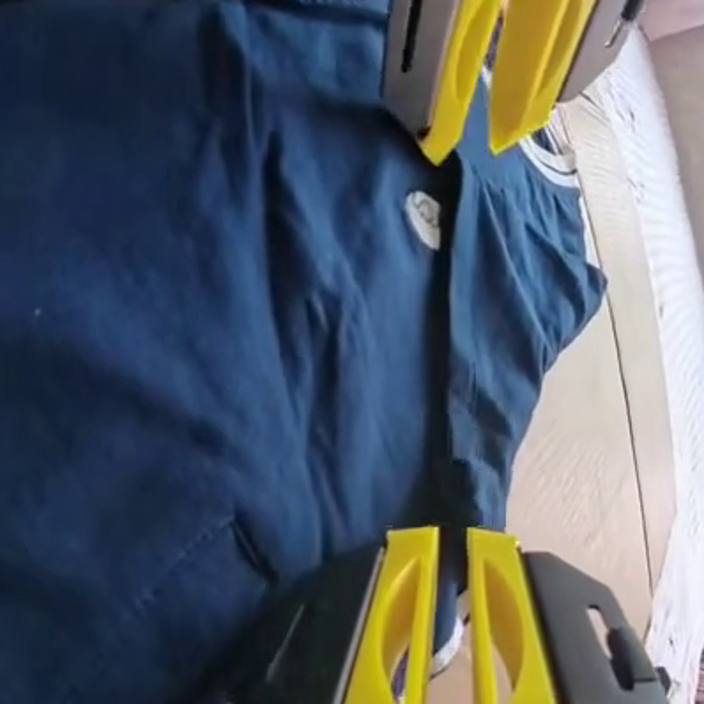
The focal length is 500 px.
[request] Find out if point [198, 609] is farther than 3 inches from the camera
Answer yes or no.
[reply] Yes.
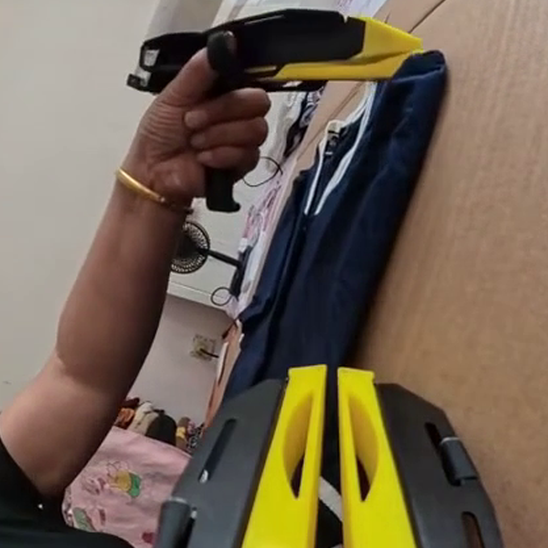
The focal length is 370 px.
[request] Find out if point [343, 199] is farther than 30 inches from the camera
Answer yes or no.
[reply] No.
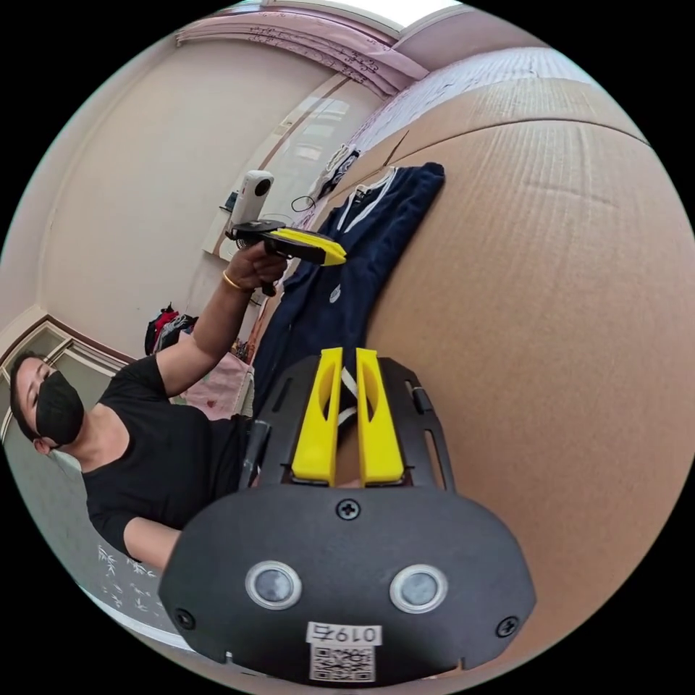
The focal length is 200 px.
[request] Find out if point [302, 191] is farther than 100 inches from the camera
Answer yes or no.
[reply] No.
